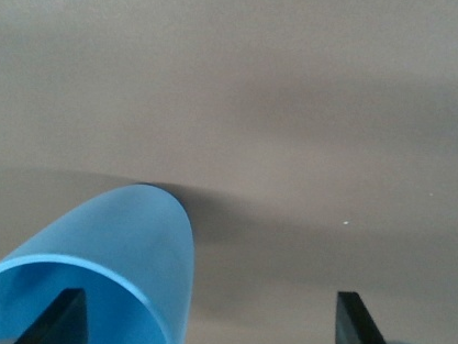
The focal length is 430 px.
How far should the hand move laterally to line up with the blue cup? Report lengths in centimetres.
3.3 centimetres left
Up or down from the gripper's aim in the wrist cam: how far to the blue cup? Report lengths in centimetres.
2.4 centimetres up
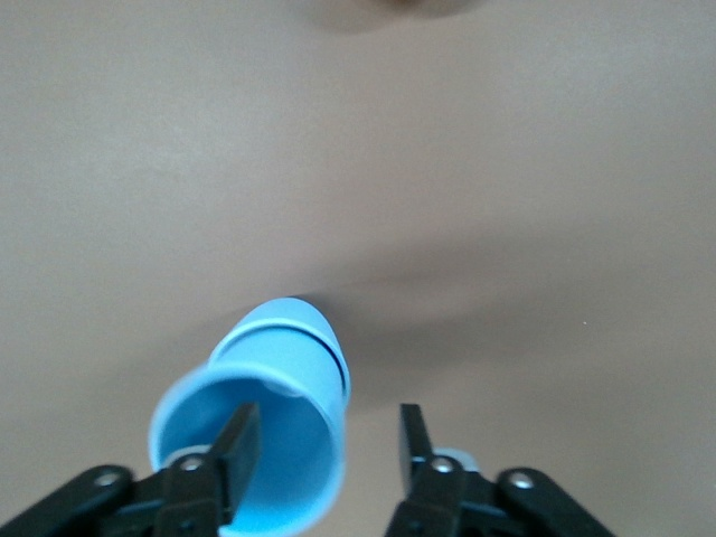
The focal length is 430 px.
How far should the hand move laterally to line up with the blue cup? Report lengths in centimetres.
2.4 centimetres left
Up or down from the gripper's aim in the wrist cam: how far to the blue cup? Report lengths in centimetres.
1.8 centimetres up
